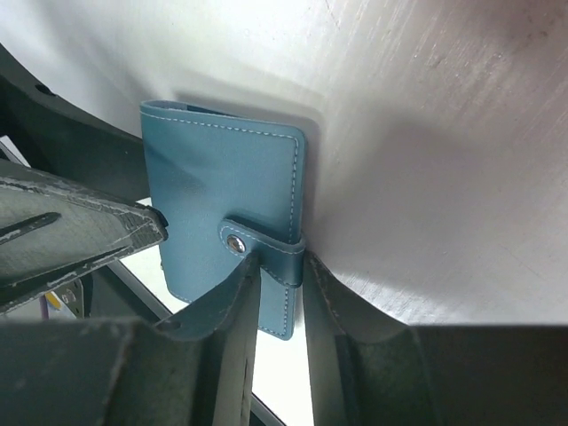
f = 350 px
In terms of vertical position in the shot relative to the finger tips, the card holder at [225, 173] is further up.
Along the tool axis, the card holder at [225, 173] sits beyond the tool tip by 2.0 cm.
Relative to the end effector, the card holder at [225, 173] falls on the left.
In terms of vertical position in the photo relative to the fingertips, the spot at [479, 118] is further up.
